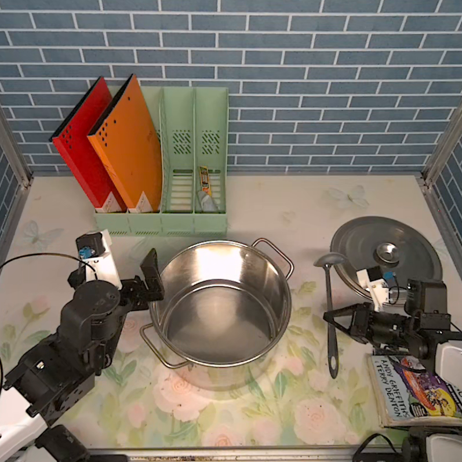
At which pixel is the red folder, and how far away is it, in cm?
(72, 136), 90.6 cm
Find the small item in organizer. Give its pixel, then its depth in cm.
(208, 202), 114.7 cm
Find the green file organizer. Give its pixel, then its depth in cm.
(193, 124), 110.6 cm
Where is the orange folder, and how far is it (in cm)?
(126, 139), 90.9 cm
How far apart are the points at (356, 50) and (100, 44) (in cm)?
58.2
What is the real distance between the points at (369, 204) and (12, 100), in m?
0.98
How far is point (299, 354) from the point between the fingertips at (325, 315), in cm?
10.9
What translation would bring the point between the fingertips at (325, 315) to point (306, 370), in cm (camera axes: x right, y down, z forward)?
-3.5, 11.6, 1.4
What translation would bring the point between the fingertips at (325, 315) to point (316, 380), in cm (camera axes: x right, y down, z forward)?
-1.7, 13.3, 0.6
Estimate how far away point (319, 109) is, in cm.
109.9
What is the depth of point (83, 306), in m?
0.52
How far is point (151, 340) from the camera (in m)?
0.74
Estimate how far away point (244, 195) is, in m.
1.20
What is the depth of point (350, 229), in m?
1.11
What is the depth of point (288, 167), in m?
1.26
